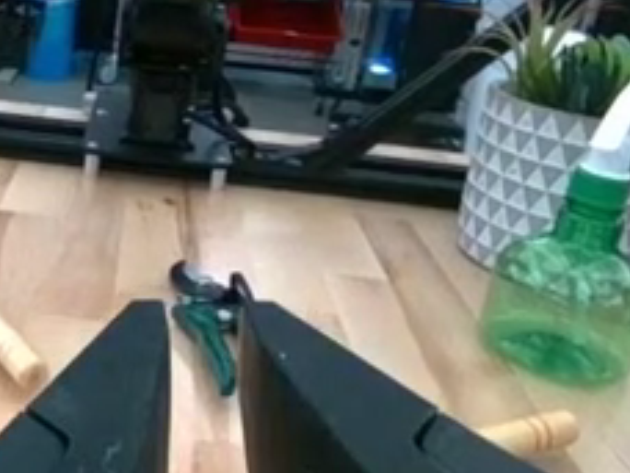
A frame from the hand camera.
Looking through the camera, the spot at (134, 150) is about 737 millimeters away.
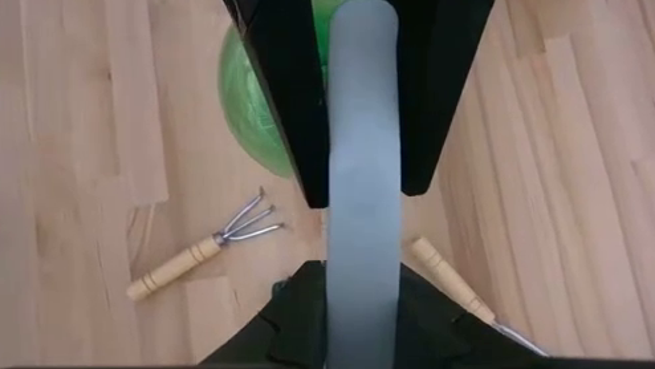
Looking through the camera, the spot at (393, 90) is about 82 millimeters away.
